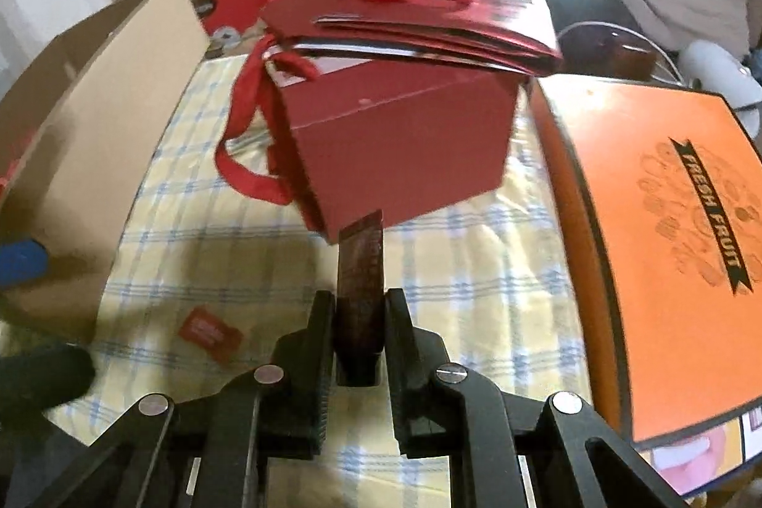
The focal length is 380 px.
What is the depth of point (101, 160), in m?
0.253
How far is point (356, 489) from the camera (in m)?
0.149
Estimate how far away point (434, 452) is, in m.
0.066
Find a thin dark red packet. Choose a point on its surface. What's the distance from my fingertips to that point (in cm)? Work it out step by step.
Where the fingertips would meet: pixel (360, 308), depth ≈ 12.9 cm
Thin dark red packet: pixel (362, 288), depth ≈ 11.8 cm
Ahead = object depth − fingertip depth = 11.8 − 12.9 = -1.1 cm
Right of the fingertips ≈ 0.1 cm
Down from the fingertips ≈ -1.0 cm
Distance = √(ahead² + right² + down²) = √((-1.1)² + 0.1² + (-1.0)²) = 1.5 cm
